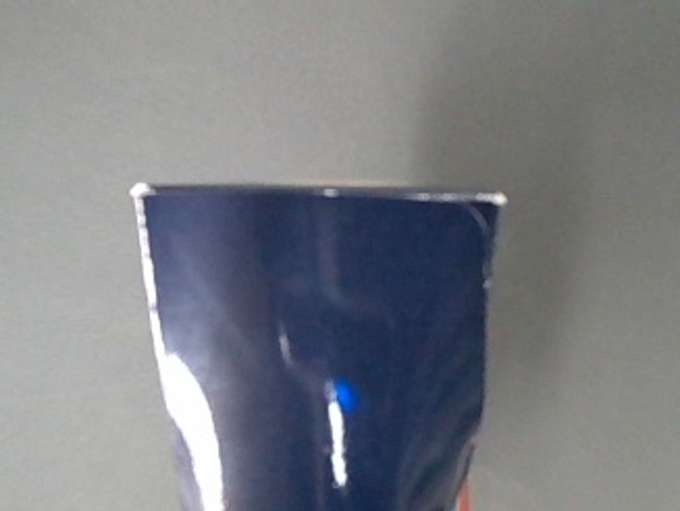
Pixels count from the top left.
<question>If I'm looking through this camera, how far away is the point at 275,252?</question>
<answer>approximately 0.105 metres</answer>
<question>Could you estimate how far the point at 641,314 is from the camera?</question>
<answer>approximately 0.342 metres</answer>
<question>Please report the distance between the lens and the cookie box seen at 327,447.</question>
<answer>approximately 0.113 metres</answer>
